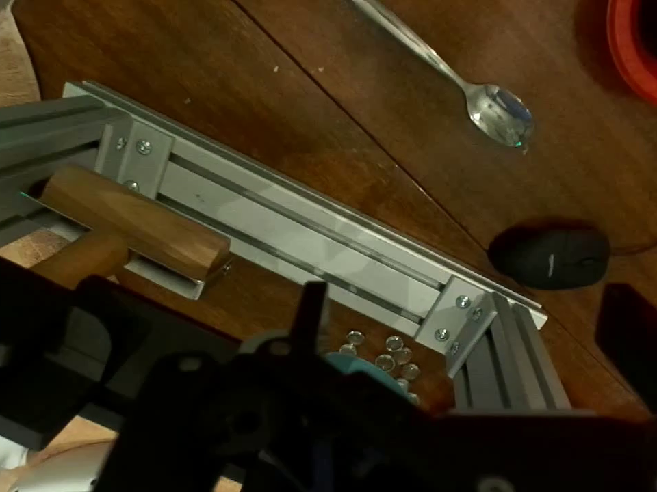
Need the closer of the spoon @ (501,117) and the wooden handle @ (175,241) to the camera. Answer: the wooden handle
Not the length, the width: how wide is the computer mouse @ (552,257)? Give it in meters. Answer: 0.059 meters
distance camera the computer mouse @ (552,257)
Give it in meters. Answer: 0.457 meters
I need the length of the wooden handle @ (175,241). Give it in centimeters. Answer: 11.7 centimeters
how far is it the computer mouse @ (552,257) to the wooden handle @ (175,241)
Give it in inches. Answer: 12.7 inches
